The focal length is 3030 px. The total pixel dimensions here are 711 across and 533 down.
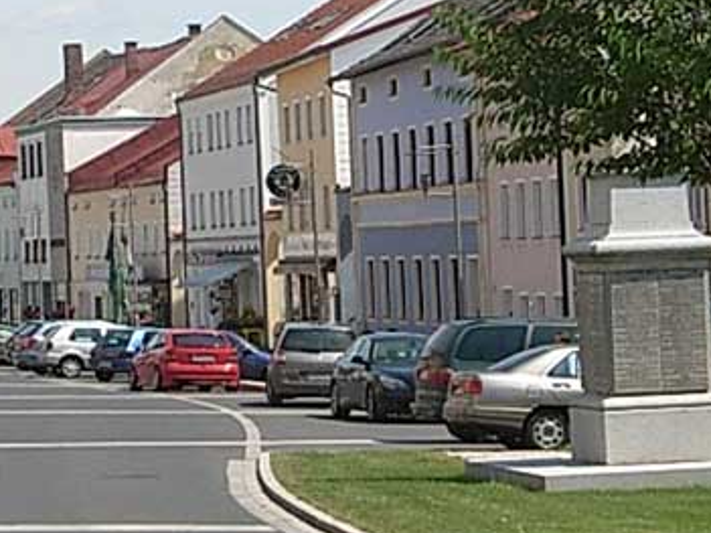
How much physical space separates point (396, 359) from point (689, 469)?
20.2 meters

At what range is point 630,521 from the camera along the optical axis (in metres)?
22.1

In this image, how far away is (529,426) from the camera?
1355 inches

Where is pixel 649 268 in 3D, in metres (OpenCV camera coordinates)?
(2.54, 0.02, 26.20)

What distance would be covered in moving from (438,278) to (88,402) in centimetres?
1965

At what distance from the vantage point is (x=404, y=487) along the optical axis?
2695 centimetres

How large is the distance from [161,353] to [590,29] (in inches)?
1827

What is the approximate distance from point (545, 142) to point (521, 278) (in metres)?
48.3

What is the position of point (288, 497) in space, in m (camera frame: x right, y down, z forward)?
(-0.58, 2.00, 26.16)

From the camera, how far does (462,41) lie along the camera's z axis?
19303 millimetres

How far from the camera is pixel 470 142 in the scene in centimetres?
7016

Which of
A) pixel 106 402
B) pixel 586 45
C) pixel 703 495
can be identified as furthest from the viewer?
pixel 106 402

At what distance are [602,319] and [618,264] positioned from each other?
504 millimetres

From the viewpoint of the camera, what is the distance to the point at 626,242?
26.0m

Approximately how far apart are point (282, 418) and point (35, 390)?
19.3 meters

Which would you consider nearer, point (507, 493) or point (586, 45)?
point (586, 45)

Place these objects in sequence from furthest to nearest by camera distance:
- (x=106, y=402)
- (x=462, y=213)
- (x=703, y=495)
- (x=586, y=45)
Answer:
(x=462, y=213) > (x=106, y=402) > (x=703, y=495) > (x=586, y=45)

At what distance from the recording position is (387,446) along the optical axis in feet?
119

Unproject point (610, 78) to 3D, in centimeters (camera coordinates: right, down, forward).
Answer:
(153, -113, 1812)

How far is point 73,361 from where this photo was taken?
79.3 m

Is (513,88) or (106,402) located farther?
(106,402)

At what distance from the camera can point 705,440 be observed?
2668 centimetres

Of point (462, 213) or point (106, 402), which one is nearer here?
point (106, 402)
